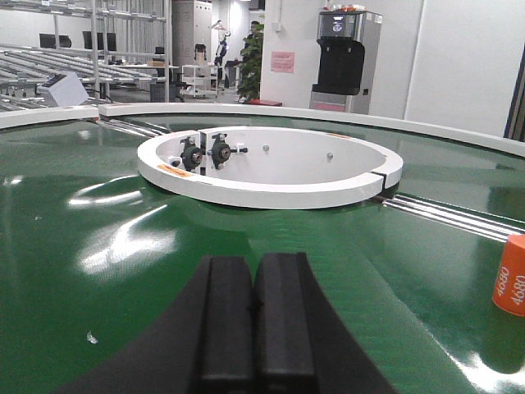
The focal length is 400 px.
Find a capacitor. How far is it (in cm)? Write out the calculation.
Location: (510, 275)
Edge pixels: (509, 236), (509, 313)
Apparent size = 313 − 236 = 77 px
Physical size ≈ 8.2 cm
Distance = focal length × physical size ÷ apparent size = 400 × 8.2 ÷ 77 = 42.6 cm
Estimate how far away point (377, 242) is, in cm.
58.0
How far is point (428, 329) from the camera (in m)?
0.396
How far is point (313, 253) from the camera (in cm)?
53.3
